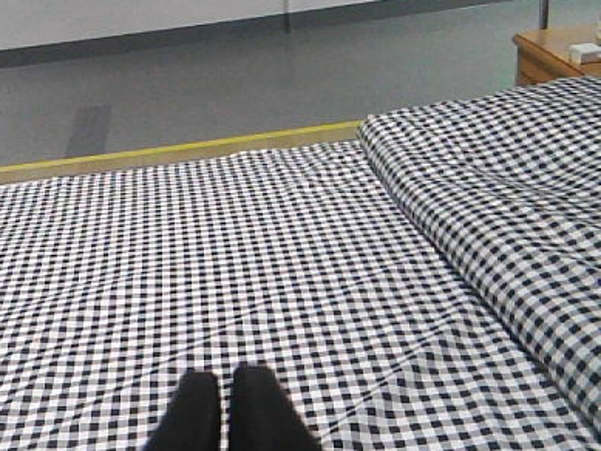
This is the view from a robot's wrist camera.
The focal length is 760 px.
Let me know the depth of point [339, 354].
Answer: That's 88 centimeters.
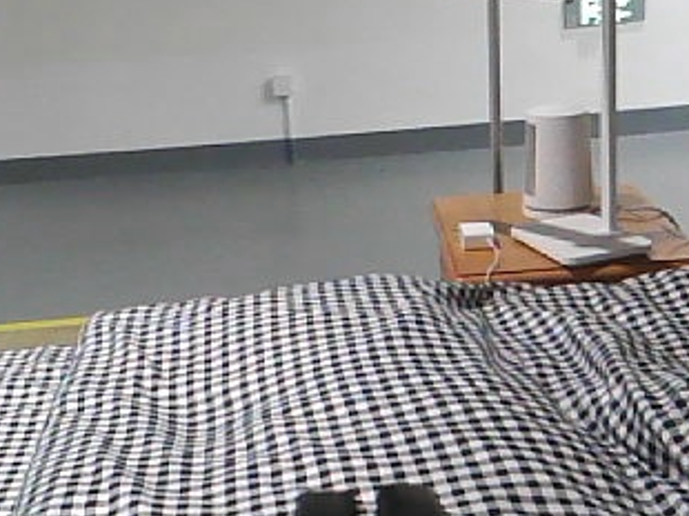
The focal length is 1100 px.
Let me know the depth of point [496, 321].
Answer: That's 139 centimeters.
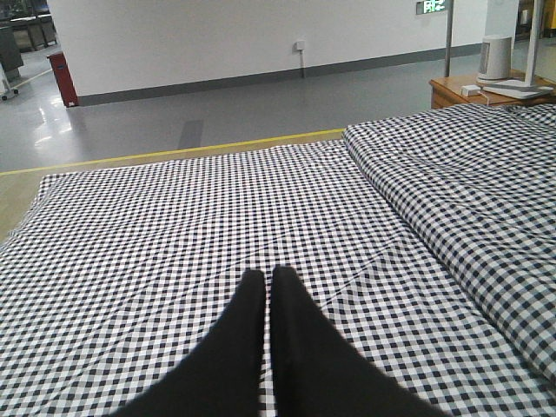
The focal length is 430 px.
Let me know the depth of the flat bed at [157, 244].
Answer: That's 102 centimeters.
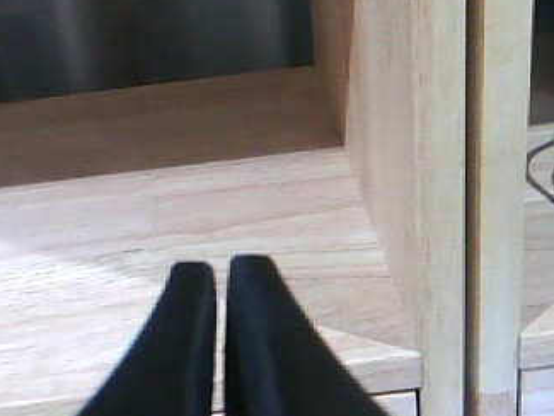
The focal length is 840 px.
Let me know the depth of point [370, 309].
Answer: That's 37 centimeters.
